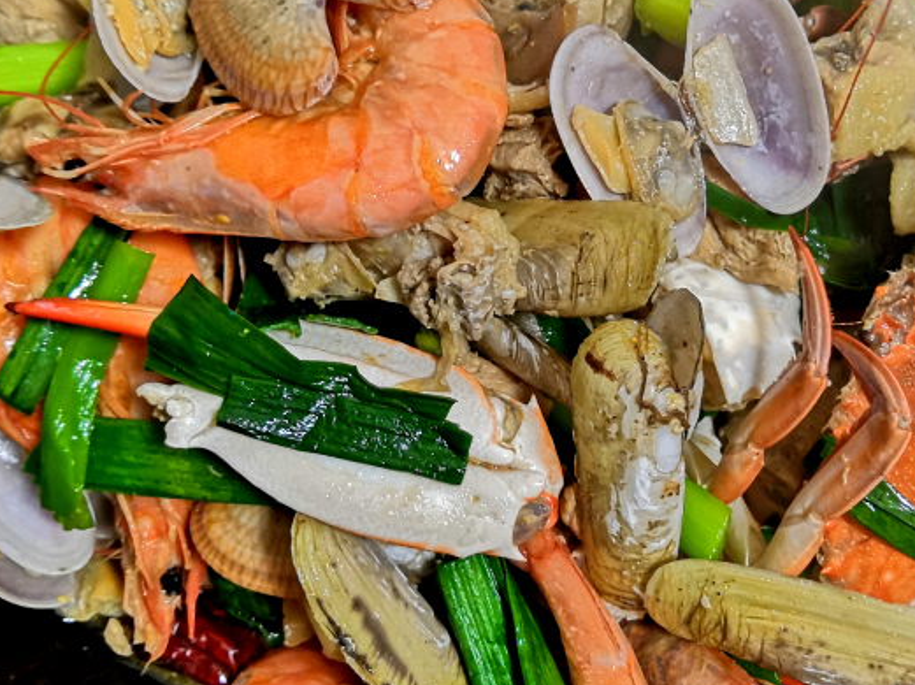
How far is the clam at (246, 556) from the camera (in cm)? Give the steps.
Edges: (192, 540), (290, 540)
True span ≈ 1.8 cm
Apparent span = 290 − 192 = 98 px
Focal length ≈ 1400 px
Distance from the camera = focal length × true span / apparent span = 1400 × 1.8 / 98 = 25.7 cm
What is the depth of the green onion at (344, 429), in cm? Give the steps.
Edges: (225, 393), (470, 447)
True span ≈ 4.6 cm
Apparent span = √((470 − 225)² + (447 − 393)²) = 251 px
Distance from the camera = focal length × true span / apparent span = 1400 × 4.6 / 251 = 25.7 cm
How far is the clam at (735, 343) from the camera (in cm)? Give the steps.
Edges: (706, 265), (706, 410)
True span ≈ 2.8 cm
Apparent span = 410 − 265 = 145 px
Distance from the camera = focal length × true span / apparent span = 1400 × 2.8 / 145 = 27.0 cm
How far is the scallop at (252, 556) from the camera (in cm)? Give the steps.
Edges: (190, 535), (290, 535)
True span ≈ 1.9 cm
Apparent span = 290 − 190 = 100 px
Distance from the camera = focal length × true span / apparent span = 1400 × 1.9 / 100 = 26.6 cm
